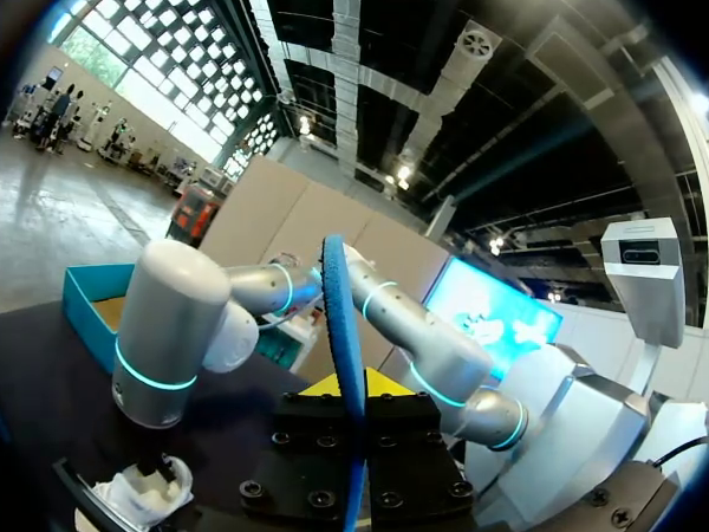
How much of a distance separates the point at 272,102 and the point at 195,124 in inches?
122.11

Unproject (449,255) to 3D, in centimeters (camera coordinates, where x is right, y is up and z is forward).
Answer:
(85.9, 9.4, 214.9)

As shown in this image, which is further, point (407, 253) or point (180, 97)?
point (180, 97)

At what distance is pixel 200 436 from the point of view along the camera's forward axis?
0.420 metres

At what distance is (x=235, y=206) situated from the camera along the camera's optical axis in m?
2.574

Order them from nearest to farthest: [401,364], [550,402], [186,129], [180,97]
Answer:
[550,402] → [401,364] → [180,97] → [186,129]

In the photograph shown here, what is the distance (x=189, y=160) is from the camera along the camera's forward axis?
622.3cm

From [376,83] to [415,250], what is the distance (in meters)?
3.892

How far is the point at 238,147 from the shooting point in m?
7.275

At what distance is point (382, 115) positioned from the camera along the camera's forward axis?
5442mm

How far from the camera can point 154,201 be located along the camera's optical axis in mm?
4680

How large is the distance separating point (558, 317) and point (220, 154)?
9.176 metres

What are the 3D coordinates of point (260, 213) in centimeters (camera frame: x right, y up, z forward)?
(-101.8, 57.3, 254.0)

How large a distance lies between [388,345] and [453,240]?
269.24 inches

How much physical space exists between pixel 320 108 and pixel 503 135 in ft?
17.514

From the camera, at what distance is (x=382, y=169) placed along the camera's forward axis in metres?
7.885

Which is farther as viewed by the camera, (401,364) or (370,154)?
(370,154)

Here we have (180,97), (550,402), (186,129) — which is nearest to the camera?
(550,402)

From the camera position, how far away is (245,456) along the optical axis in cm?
45.2

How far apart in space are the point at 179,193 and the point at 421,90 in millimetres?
7193

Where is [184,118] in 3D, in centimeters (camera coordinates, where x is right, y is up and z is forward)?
(-517.1, 451.2, 530.8)

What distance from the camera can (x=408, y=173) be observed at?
22.914 feet
